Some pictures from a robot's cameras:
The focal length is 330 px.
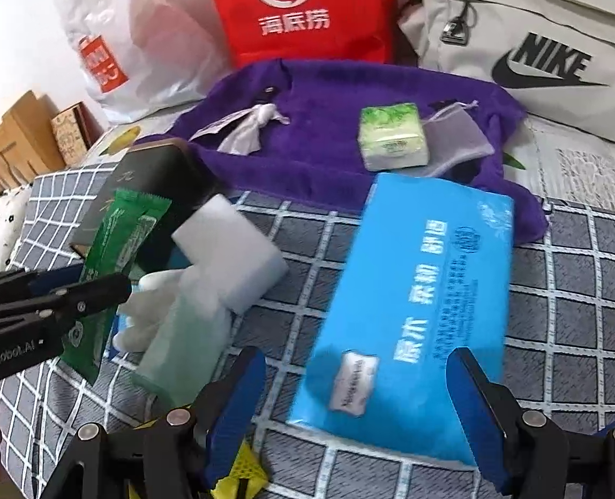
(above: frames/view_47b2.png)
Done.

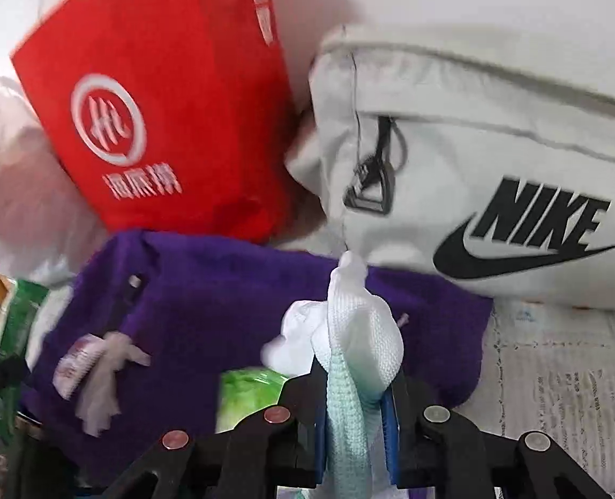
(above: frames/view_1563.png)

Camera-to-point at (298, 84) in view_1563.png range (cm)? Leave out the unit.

30.0

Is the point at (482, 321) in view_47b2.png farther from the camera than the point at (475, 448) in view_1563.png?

Yes.

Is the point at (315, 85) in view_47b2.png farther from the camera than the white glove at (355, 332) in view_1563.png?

Yes.

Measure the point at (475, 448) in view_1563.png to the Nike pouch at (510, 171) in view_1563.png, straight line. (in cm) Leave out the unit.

16.0

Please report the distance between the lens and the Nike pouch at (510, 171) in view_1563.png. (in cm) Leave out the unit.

16.1

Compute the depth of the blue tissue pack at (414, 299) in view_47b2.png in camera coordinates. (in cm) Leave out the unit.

14.3

